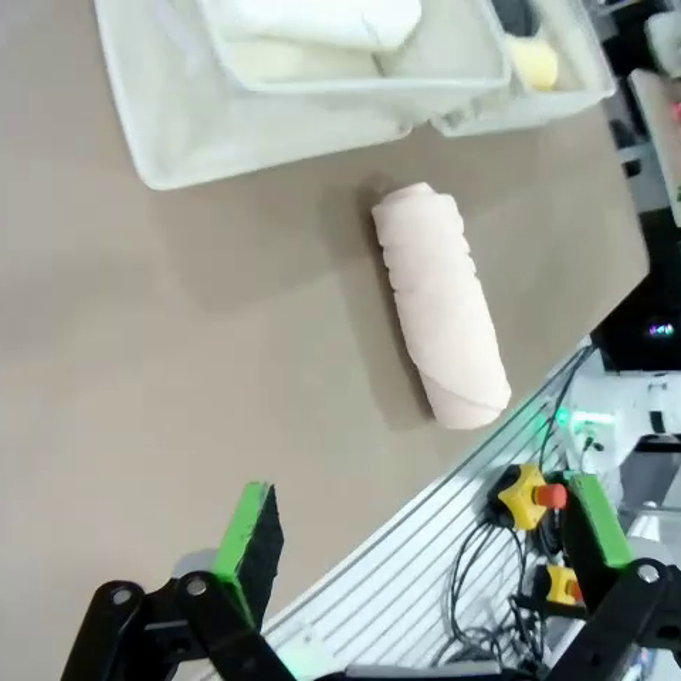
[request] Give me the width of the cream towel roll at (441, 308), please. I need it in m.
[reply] 0.073 metres
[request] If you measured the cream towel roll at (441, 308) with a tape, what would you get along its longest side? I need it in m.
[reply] 0.210 metres
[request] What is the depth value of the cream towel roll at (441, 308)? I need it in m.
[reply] 0.420 metres
